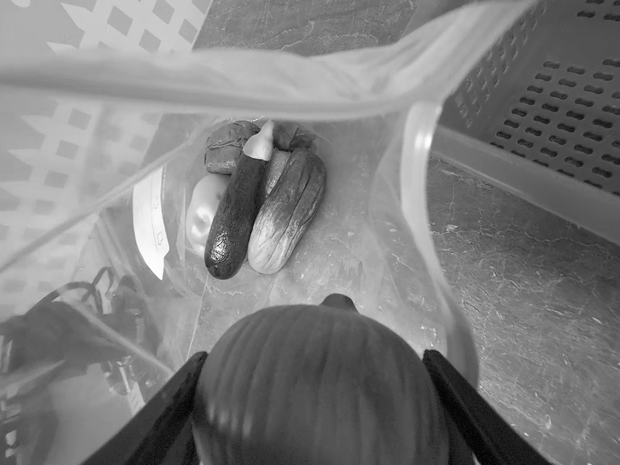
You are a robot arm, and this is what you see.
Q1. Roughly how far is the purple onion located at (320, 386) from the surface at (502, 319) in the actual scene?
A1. 18.4 cm

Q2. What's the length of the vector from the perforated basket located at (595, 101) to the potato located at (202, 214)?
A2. 33.9 cm

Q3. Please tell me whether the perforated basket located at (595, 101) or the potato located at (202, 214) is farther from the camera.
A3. the potato

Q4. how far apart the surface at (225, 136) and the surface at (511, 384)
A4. 32.6 cm

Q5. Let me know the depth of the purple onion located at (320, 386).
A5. 6.0 cm

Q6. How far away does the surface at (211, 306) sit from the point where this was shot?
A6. 35.2 cm

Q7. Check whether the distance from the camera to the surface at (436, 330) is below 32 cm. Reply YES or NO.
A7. YES

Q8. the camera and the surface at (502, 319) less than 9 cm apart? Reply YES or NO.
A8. NO

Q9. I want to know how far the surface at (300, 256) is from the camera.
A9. 28.4 cm

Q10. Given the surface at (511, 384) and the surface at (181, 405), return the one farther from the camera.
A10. the surface at (511, 384)

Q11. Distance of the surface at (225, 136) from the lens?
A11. 29.3 cm

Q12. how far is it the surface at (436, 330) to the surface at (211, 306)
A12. 27.3 cm

